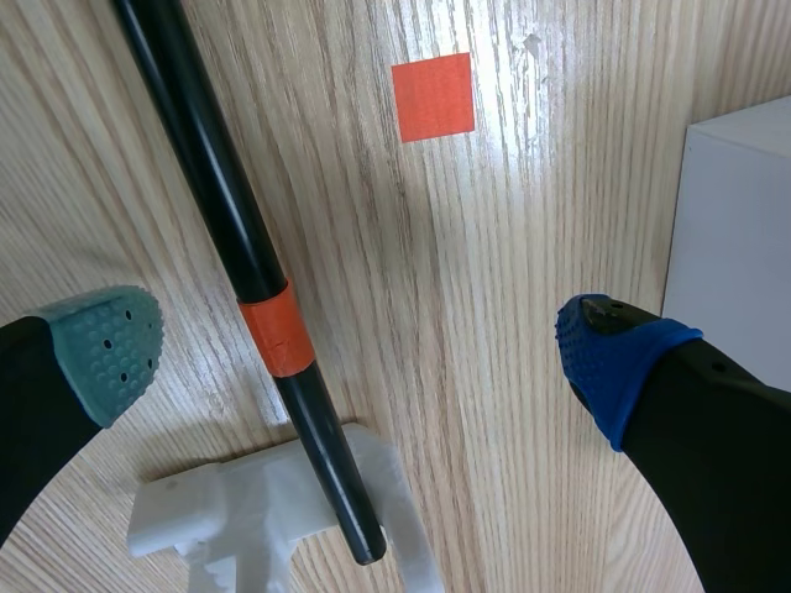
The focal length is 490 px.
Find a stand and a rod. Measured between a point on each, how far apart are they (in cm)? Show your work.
Stand: pixel (236, 520), depth ≈ 14.7 cm
Rod: pixel (211, 185), depth ≈ 9.9 cm
Offset in the image plane ≈ 9.3 cm
Depth offset = 14.7 - 9.9 = 4.8 cm
Total distance = sqrt(offset in the image plane^2 + depth offset^2) = sqrt(9.3^2 + 4.8^2) = 10.5 cm
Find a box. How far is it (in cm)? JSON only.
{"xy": [736, 210], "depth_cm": 13.1}
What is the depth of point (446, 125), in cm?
12.7
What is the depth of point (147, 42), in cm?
8.8
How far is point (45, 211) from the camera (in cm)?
11.3
